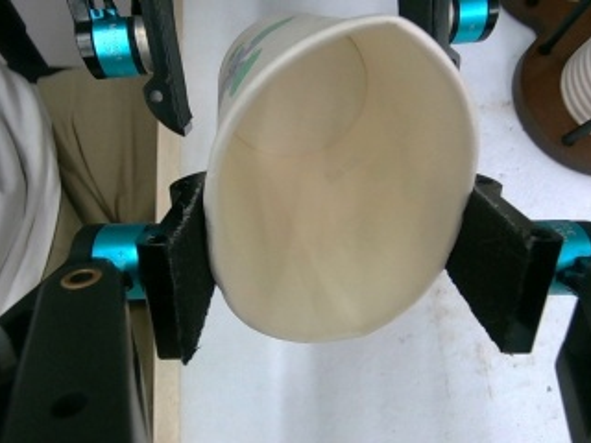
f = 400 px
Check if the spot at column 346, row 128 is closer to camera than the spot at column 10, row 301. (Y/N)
Y.
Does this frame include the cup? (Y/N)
Y.
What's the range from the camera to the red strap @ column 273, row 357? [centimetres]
Red strap not visible.
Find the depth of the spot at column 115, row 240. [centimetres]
7.9
